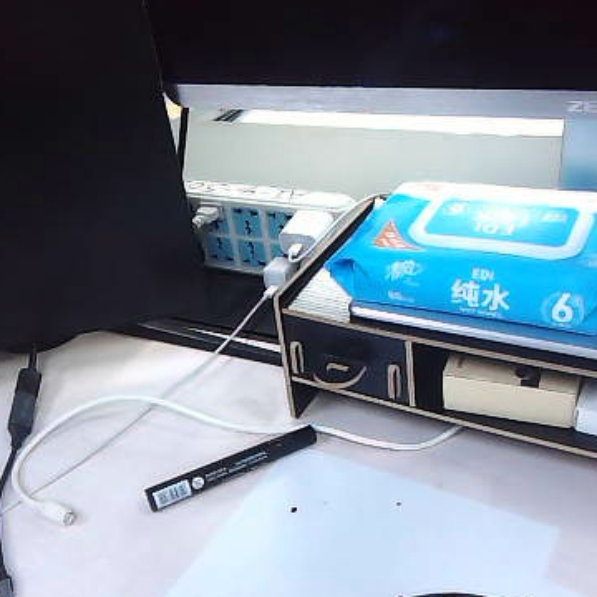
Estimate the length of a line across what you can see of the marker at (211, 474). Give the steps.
True span ≈ 13.9 cm
Edges: (147, 501), (315, 433)
Span in pixels = √((315 - 147)² + (501 - 433)²) = 181 px
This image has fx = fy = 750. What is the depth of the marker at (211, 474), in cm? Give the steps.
Distance = focal length × true span / span in pixels = 750 × 13.9 / 181 = 57.6 cm
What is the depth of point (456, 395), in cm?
54.2
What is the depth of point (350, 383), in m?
0.549
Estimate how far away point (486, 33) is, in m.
0.458
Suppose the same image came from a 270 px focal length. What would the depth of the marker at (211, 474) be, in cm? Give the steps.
Distance = focal length × true span / span in pixels = 270 × 13.9 / 181 = 20.7 cm
